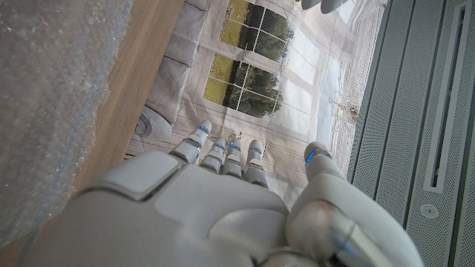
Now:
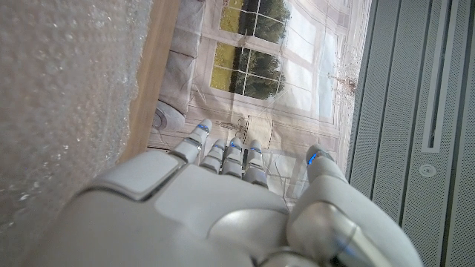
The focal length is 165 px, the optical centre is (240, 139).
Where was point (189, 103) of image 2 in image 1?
[178, 112]
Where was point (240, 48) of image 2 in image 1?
[238, 62]
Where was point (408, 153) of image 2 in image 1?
[409, 192]
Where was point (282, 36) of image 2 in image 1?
[283, 55]
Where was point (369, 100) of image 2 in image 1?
[372, 129]
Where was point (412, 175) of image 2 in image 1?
[412, 215]
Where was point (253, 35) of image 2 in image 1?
[253, 50]
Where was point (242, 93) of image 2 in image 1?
[236, 108]
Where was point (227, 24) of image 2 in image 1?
[227, 36]
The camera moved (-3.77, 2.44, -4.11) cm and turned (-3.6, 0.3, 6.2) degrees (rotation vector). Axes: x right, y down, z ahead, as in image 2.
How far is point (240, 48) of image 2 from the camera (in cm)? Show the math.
In image 1: (238, 62)
Lens distortion: small, but non-square pixels can throw off triangulation
Estimated depth: about 59.3 cm
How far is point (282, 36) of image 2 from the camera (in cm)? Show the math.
In image 1: (283, 55)
Lens distortion: small, but non-square pixels can throw off triangulation
Estimated depth: about 60.9 cm
